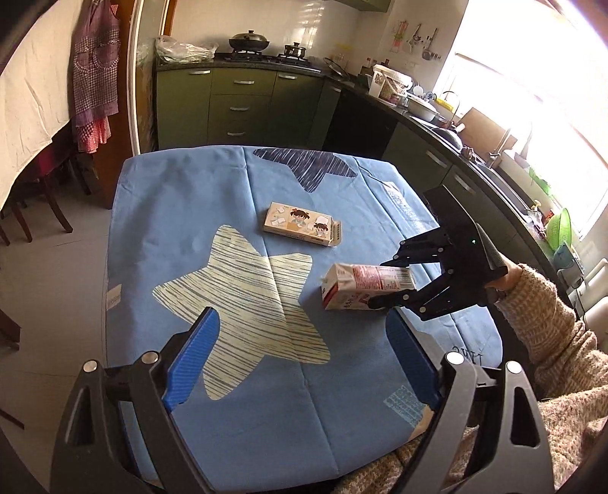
### Is the gap between the camera and pixel (466, 201) smaller than 20 inches?
no

### Judging from the image, how far is pixel (344, 289) from pixel (466, 201)?
roughly 34.2 inches

### How far would I have to move to get from pixel (194, 206) to pixel (281, 338) in a straight line?
roughly 9.4 inches

### What's the distance from my viewpoint to pixel (194, 206)?
The depth is 13.2 inches.

